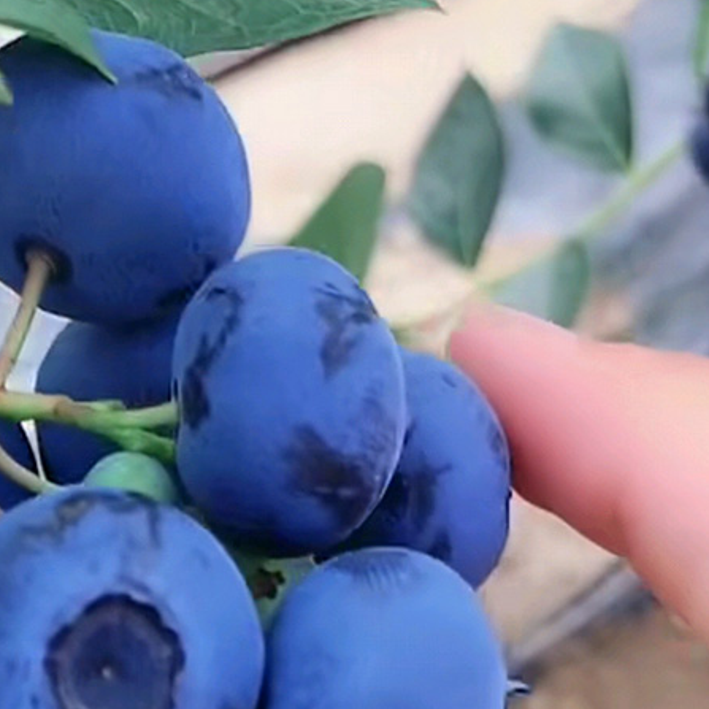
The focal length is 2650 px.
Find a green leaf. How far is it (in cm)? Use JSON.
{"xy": [460, 175], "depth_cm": 32.0}
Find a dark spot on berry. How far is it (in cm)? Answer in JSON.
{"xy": [116, 673], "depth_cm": 15.0}
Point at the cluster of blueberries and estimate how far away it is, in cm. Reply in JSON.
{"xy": [118, 654], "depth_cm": 15.0}
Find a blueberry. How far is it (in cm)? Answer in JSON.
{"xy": [91, 662], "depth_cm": 15.0}
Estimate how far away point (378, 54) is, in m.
0.438
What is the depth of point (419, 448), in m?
0.177
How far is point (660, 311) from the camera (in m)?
0.396
